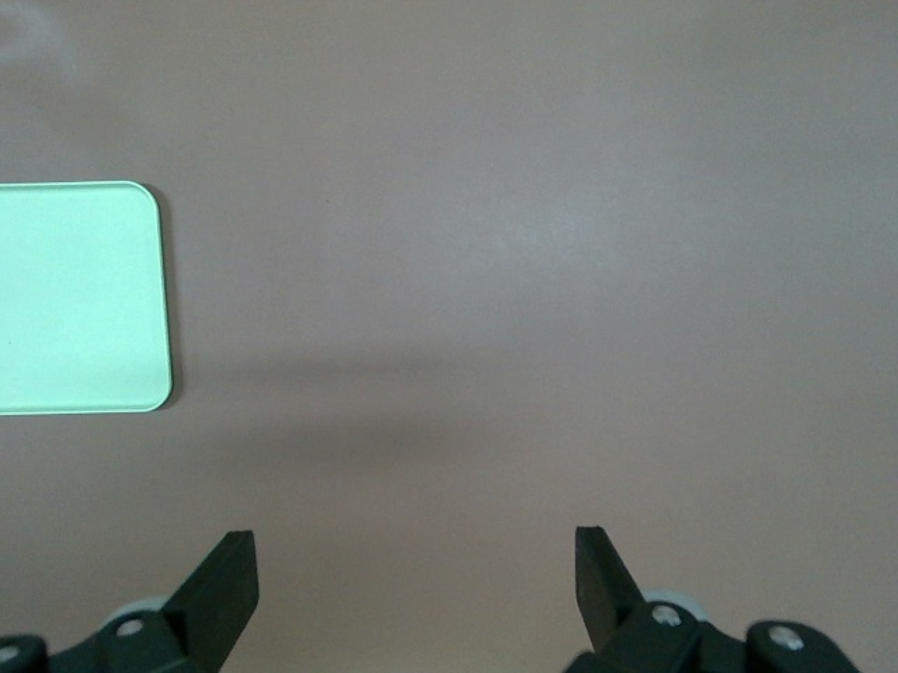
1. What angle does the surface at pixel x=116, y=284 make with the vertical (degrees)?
90 deg
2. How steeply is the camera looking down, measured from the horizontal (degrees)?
84 deg
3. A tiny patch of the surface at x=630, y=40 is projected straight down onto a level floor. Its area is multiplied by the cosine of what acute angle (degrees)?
0 deg
